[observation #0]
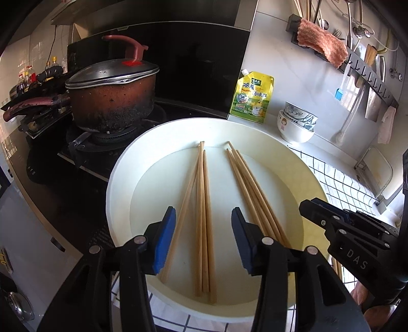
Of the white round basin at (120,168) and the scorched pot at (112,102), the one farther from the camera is the scorched pot.
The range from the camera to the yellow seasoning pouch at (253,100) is 47 centimeters.
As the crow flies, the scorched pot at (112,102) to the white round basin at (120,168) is 12 centimeters.
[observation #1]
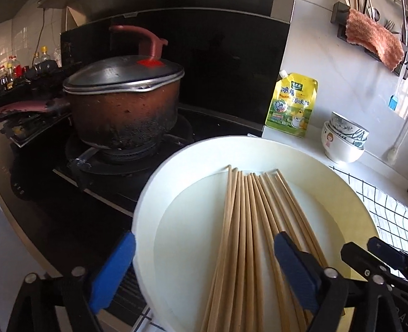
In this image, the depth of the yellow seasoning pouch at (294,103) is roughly 47 centimeters.
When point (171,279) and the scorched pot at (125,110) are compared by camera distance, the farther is the scorched pot at (125,110).
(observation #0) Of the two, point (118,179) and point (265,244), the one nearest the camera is point (265,244).
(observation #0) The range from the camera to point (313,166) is 36 centimeters.
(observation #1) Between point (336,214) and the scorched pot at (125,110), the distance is 33 centimeters.
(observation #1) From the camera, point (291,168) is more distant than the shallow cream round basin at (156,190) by 9 centimeters.
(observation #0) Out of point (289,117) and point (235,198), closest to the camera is point (235,198).
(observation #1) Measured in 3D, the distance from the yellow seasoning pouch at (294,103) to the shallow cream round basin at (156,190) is 45 centimeters.
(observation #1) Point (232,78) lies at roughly 44 centimeters from the camera.
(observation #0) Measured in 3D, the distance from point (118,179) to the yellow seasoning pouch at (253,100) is 48 centimeters.
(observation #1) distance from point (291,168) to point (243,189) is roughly 9 centimeters
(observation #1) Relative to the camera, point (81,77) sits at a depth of 20 centimeters.
